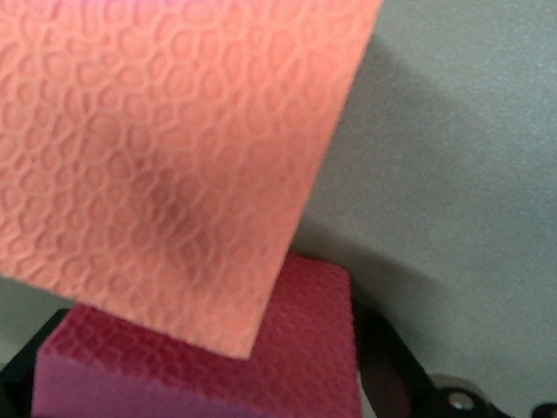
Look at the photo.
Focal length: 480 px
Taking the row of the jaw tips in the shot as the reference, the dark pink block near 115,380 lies below it.
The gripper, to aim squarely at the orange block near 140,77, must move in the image up.
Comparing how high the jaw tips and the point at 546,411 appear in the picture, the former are higher.
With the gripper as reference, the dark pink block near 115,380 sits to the left.
